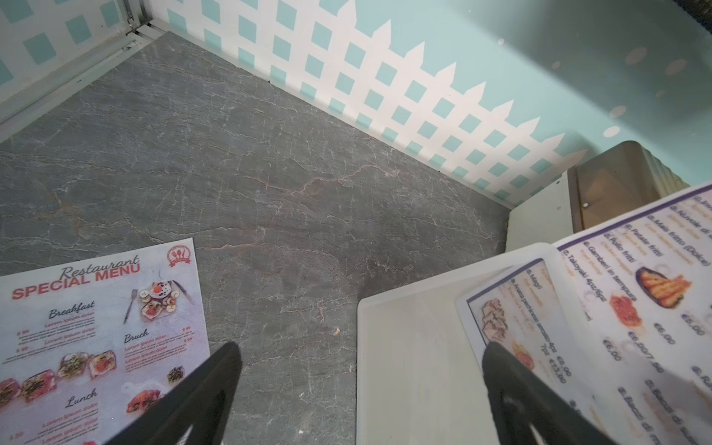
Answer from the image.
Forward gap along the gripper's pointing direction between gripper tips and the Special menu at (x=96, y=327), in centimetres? 9.1 centimetres
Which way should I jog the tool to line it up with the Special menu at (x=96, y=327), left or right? Left
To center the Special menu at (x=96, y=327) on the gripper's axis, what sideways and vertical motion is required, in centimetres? Left: 22.9 centimetres / down: 9.2 centimetres
